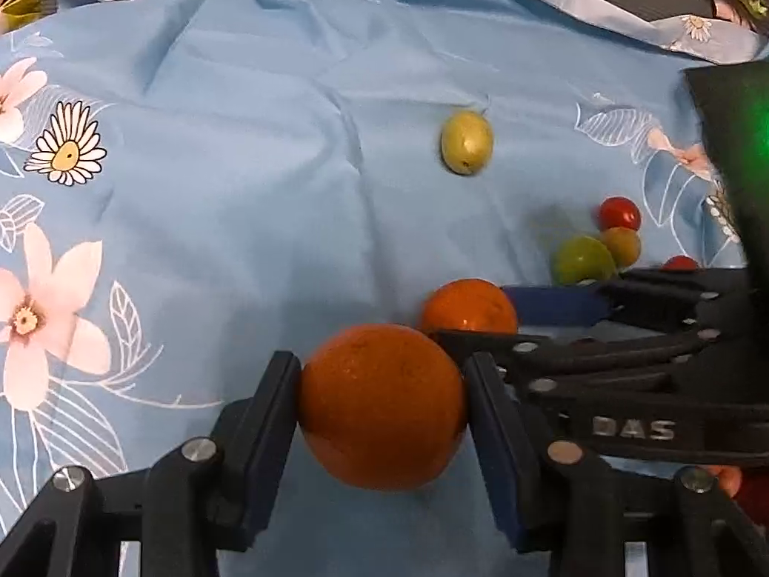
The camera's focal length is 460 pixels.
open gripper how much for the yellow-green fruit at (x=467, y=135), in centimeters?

about 3.3 centimeters

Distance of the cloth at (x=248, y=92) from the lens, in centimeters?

about 25.2 centimeters

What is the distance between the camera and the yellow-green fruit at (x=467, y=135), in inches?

about 10.6 inches

